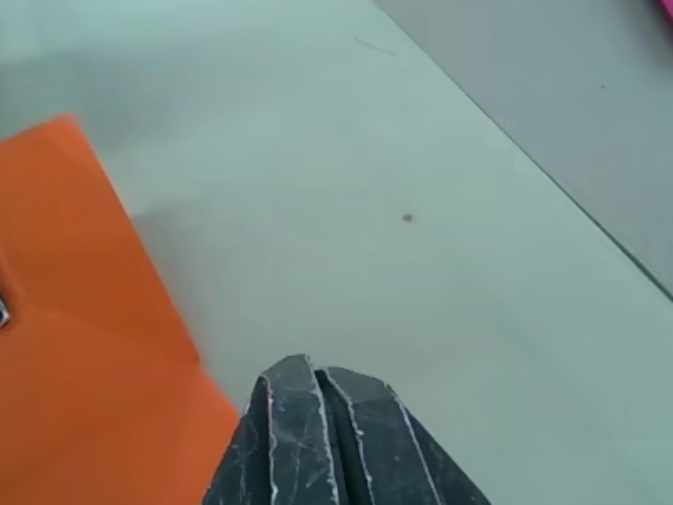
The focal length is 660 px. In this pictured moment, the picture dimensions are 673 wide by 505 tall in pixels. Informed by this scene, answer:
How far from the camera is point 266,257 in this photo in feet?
0.623

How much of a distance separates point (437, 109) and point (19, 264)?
0.157 metres

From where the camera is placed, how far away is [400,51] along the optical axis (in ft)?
0.867

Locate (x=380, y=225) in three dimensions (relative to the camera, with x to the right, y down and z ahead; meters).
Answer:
(0.013, -0.008, 0.209)

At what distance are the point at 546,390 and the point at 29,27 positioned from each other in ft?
0.697

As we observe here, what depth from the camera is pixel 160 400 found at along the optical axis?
0.147 m

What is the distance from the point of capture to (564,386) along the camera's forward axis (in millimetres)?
187

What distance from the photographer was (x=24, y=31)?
23.2 cm

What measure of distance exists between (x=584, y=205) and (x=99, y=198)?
0.159 m

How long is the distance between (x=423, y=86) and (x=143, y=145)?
0.356ft

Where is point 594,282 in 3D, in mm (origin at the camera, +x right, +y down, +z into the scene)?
(81, 10, 214)

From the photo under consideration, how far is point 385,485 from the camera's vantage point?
6.5 centimetres

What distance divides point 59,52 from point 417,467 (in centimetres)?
21.3

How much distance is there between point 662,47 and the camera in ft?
0.986

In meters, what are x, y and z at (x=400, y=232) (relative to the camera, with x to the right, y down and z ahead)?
(0.019, -0.006, 0.209)

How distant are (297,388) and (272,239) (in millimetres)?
117

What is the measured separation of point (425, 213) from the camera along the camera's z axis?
216 mm

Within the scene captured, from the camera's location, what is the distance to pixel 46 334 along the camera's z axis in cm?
15.0
